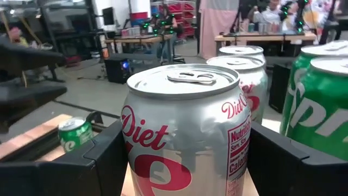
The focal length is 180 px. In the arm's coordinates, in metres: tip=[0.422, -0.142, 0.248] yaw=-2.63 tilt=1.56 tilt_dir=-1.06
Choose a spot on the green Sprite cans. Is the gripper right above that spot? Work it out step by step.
Green Sprite cans: at (321, 103)
Where the gripper would land: (190, 126)
Offset right in the image ≈ 0.103 m
Offset up in the image ≈ 0.029 m
Image right, in the arm's axes = (cos(yaw), sin(yaw)) = (cos(-2.63), sin(-2.63)) = (-0.872, -0.490)
Image up, in the arm's axes = (-sin(yaw), cos(yaw)) = (0.490, -0.872)
Move = offset right · image right + offset up · image up = 0.103 · (-0.872, -0.490) + 0.029 · (0.490, -0.872) = (-0.076, -0.076) m
Target = tip + move = (0.422, -0.142) + (-0.076, -0.076) = (0.346, -0.218) m
Length of the move = √((-0.076)² + (-0.076)²) = 0.107 m
Lined up (within 0.02 m)? 0.107 ≥ 0.02, so no
